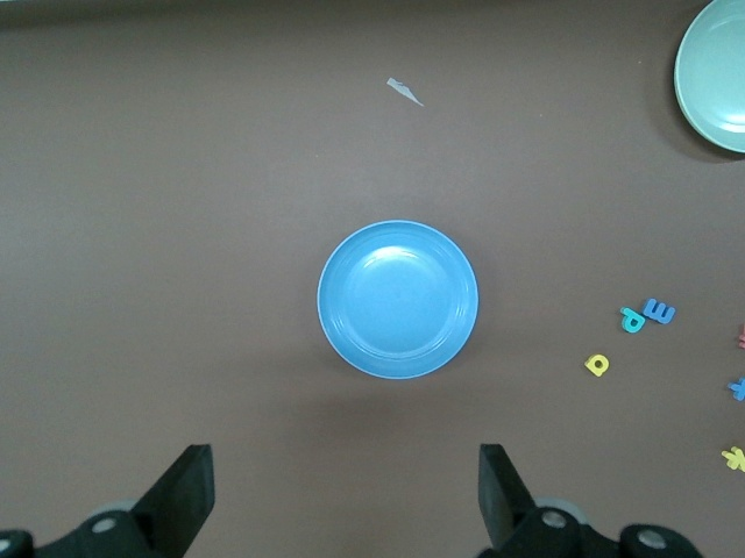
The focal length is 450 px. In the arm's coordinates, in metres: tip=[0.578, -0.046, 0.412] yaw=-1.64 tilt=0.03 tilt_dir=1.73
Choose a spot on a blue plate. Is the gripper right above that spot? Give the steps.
Blue plate: at (397, 287)
Spot straight below the gripper: (377, 302)
Offset right in the image ≈ 0.026 m
Offset up in the image ≈ 0.018 m
Image right, in the arm's axes = (cos(yaw), sin(yaw)) = (cos(-1.64), sin(-1.64)) = (-0.069, -0.998)
Image up, in the arm's axes = (-sin(yaw), cos(yaw)) = (0.998, -0.069)
Move = offset right · image right + offset up · image up = 0.026 · (-0.069, -0.998) + 0.018 · (0.998, -0.069) = (0.016, -0.027) m
Target = tip + move = (0.578, -0.046) + (0.016, -0.027) = (0.594, -0.073) m
Distance to move = √(0.016² + (-0.027)²) = 0.031 m
Lined up (within 0.02 m)? 0.031 ≥ 0.02, so no
